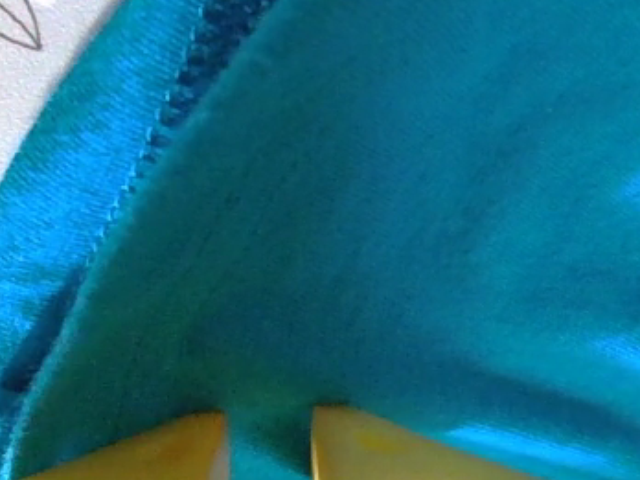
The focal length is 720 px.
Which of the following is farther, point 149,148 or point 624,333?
point 624,333

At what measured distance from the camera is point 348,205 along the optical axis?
0.267ft

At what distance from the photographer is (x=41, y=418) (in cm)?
7.8

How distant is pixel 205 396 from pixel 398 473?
25 mm

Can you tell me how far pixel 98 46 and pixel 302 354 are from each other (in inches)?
1.69

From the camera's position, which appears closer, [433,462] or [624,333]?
[433,462]

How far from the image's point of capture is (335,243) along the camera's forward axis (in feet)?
0.273

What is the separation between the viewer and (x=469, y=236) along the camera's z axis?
0.088m

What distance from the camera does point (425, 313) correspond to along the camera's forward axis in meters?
0.091

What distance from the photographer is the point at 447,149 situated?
0.269 feet

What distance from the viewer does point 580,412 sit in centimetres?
10.5

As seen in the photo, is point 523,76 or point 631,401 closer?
point 523,76

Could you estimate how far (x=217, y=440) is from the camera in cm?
8.3

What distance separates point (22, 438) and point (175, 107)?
0.132 ft

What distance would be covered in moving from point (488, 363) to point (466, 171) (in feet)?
0.091

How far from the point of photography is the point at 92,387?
0.079 metres

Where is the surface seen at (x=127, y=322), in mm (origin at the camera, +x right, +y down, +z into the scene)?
(-21, 9, 78)

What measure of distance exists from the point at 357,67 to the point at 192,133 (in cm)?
1.9

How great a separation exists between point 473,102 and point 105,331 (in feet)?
0.156

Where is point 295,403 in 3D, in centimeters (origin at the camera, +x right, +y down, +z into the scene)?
(-0.3, 2.0, 9.1)

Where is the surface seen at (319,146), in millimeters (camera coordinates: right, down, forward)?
(0, -10, 77)
